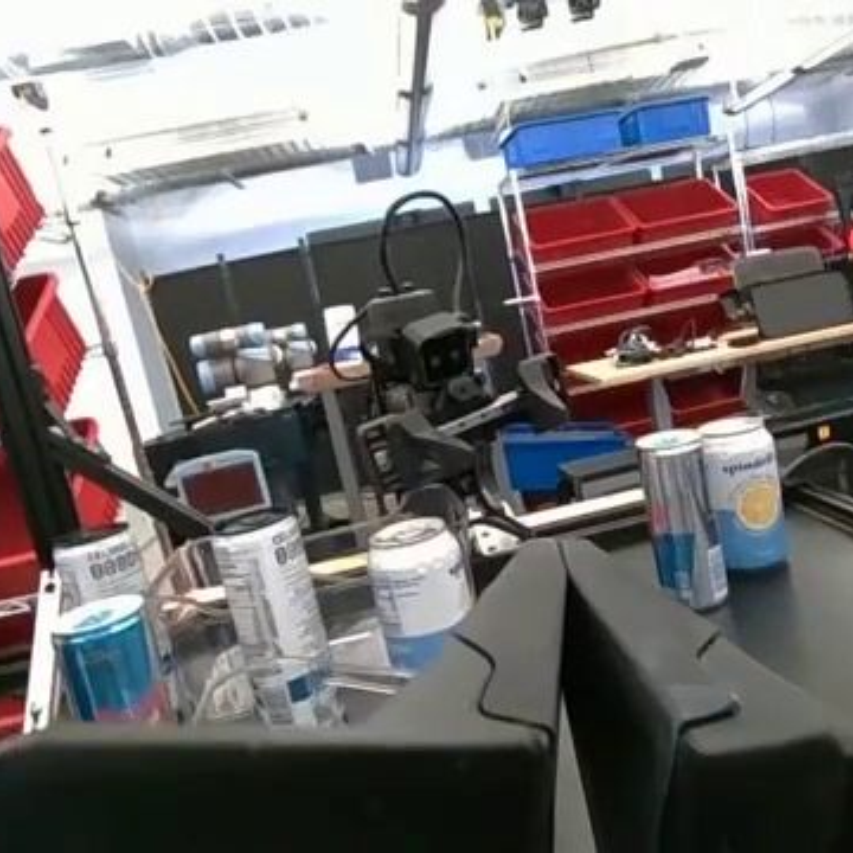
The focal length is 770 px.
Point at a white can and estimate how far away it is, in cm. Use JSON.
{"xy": [420, 576], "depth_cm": 51.2}
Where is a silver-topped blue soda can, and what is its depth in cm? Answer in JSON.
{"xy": [742, 470], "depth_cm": 62.6}
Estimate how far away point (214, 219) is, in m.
4.755
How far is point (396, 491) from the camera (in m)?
0.599
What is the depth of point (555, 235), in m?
4.189
